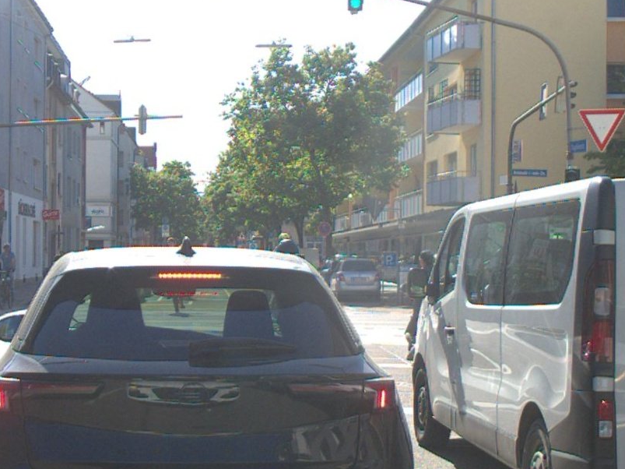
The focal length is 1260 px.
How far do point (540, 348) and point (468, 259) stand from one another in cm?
191

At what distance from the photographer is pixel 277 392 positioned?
465 centimetres

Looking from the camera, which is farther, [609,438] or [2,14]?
[2,14]

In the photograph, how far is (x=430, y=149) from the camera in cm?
5895

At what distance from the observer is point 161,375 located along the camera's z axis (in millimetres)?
4488

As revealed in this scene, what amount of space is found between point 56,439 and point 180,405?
1.60 feet

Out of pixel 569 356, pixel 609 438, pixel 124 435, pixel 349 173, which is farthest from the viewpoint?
pixel 349 173

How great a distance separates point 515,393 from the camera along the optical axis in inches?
303

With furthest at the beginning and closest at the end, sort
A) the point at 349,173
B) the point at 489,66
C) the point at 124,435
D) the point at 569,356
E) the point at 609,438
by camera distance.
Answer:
the point at 349,173
the point at 489,66
the point at 569,356
the point at 609,438
the point at 124,435

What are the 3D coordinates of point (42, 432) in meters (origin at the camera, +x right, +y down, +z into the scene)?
(-0.97, 0.68, 4.47)

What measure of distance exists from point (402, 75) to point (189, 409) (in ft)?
215

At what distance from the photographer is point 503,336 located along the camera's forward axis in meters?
8.07

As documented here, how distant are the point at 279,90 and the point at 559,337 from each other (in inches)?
1928

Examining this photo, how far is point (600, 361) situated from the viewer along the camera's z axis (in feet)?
20.9

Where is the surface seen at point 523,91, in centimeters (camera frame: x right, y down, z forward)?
(789, -511, 4794)

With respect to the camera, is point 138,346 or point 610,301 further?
point 610,301

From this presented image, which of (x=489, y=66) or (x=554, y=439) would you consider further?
(x=489, y=66)

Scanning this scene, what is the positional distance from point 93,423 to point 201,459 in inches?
16.0

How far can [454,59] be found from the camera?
51.2 metres

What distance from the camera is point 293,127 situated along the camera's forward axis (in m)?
53.5

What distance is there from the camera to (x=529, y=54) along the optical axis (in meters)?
48.0

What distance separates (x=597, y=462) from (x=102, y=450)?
2.91 metres

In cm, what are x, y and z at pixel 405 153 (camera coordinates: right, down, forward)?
(478, -397, 6511)
